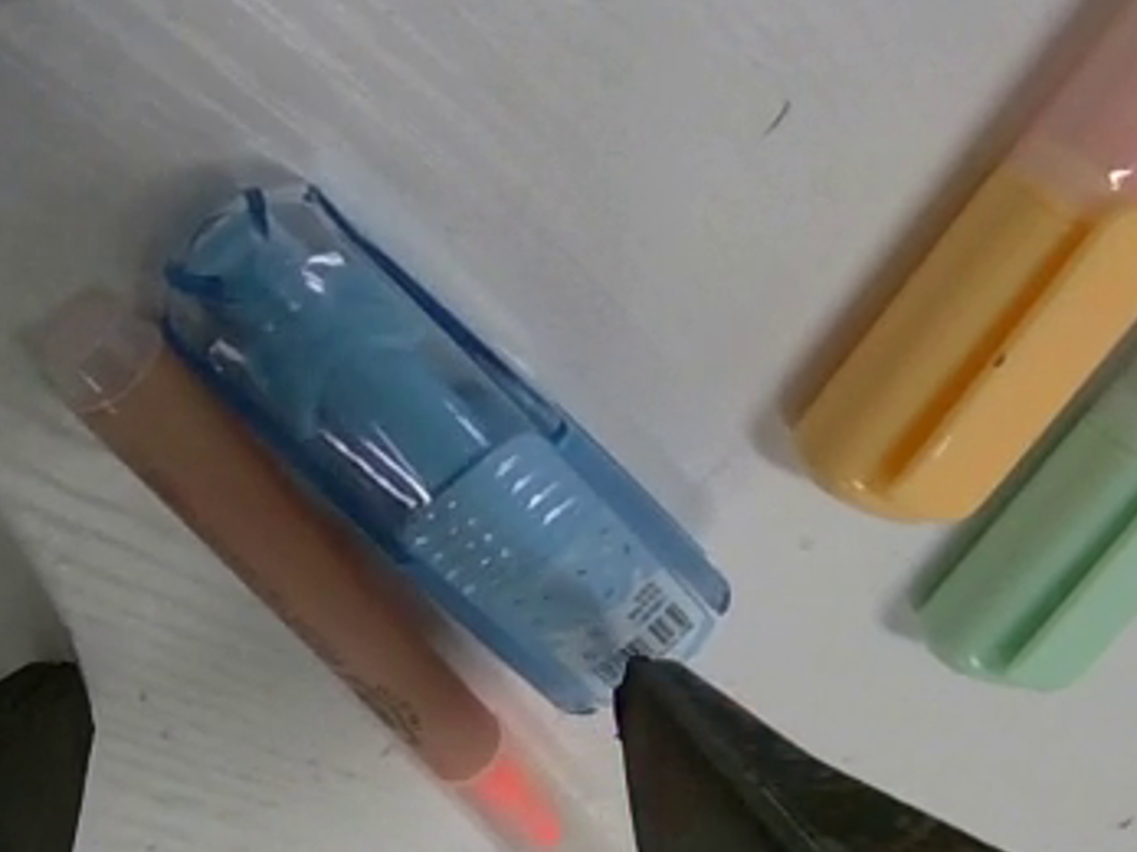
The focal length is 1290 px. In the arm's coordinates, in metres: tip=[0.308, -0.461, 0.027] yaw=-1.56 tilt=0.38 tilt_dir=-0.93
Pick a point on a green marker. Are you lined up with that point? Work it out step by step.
Green marker: at (1128, 493)
Spot straight below the gripper: (348, 675)
Error right in the image ~ 0.105 m
Error up in the image ~ 0.005 m
Image right, in the arm's axes = (cos(yaw), sin(yaw)) = (cos(-1.56), sin(-1.56)) = (0.011, -1.000)
Image up, in the arm's axes = (-sin(yaw), cos(yaw)) = (1.000, 0.011)
Move = error right * image right + error up * image up = 0.105 * (0.011, -1.000) + 0.005 * (1.000, 0.011) = (0.006, -0.105) m
New position = tip + move = (0.308, -0.461) + (0.006, -0.105) = (0.314, -0.566) m
Length of the move = sqrt(0.006**2 + (-0.105)**2) = 0.105 m
Lined up (within 0.02 m)? 0.105 >= 0.02, so no
